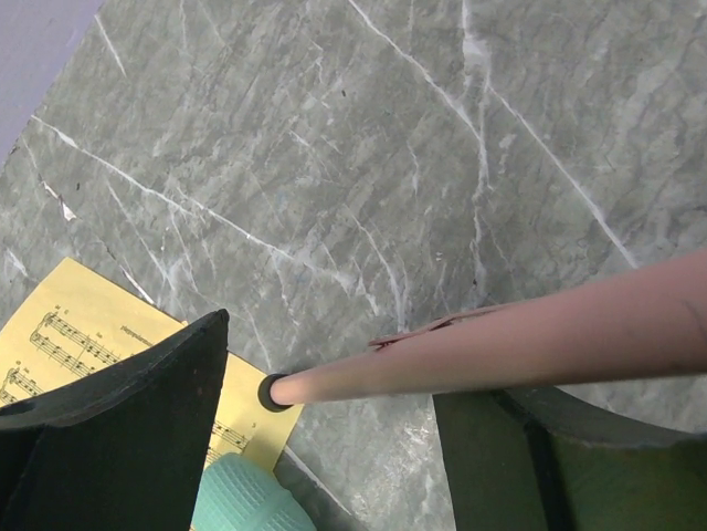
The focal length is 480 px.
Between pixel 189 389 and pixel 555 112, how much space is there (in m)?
0.21

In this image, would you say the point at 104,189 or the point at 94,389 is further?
the point at 104,189

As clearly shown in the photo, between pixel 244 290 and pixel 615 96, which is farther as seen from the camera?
pixel 244 290

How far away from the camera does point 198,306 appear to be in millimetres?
291

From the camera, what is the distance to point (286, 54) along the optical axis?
0.29 meters

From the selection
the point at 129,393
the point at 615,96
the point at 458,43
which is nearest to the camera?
the point at 129,393

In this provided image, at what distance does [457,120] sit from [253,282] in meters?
0.15

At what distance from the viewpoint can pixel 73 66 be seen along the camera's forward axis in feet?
1.18

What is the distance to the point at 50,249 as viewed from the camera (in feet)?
1.12

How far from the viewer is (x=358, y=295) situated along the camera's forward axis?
0.844ft

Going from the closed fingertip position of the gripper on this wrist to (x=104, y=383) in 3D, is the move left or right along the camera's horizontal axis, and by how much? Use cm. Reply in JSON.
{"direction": "left", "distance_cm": 3.8}

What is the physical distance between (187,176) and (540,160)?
213 millimetres

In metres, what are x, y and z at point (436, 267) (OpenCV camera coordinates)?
(0.043, 0.001, 0.245)

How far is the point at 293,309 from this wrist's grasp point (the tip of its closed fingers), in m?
0.12

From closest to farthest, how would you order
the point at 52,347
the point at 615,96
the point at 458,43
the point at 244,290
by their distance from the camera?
the point at 615,96, the point at 458,43, the point at 244,290, the point at 52,347

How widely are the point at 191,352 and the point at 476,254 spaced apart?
16.3cm

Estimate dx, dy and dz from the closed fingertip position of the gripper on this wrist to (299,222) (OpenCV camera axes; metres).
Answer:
(-0.023, -0.043, 0.126)

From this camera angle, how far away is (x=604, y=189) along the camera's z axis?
22.3cm

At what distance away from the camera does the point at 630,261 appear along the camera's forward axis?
21.6 cm

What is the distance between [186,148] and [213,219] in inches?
2.16

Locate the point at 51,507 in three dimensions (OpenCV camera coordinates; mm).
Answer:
(-40, 32, 61)

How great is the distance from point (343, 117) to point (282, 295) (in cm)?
10.8

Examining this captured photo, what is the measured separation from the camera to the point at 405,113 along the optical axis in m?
0.26

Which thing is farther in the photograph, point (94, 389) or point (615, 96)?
point (615, 96)

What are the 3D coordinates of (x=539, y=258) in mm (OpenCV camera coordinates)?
(89, -3, 229)

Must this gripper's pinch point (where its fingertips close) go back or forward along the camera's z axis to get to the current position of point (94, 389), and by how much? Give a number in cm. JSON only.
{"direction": "back", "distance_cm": 6.5}

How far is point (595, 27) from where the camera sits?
234 millimetres
